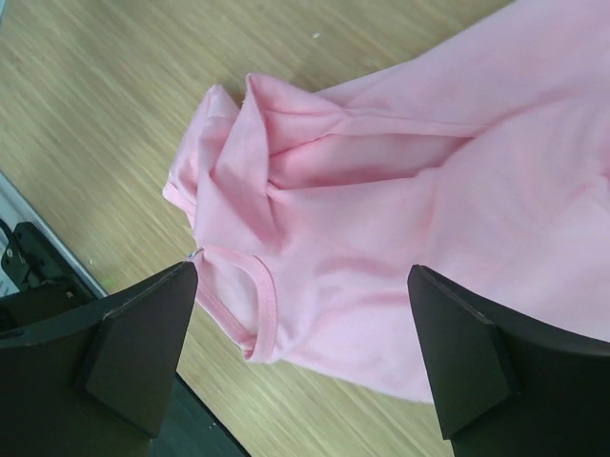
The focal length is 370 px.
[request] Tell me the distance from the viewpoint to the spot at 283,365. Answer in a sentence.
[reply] The camera is separated from the spot at 283,365 by 29.7 cm.
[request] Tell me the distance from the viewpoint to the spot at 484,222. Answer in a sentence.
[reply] The camera is separated from the spot at 484,222 by 20.7 cm.
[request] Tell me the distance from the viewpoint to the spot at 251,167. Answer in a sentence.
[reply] The camera is separated from the spot at 251,167 by 22.2 cm.
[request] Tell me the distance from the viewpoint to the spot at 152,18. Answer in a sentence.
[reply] The camera is separated from the spot at 152,18 by 29.1 cm.
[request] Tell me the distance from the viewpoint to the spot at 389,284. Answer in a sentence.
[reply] The camera is separated from the spot at 389,284 by 25.1 cm.
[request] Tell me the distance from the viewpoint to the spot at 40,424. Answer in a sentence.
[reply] The camera is separated from the spot at 40,424 by 6.7 cm.
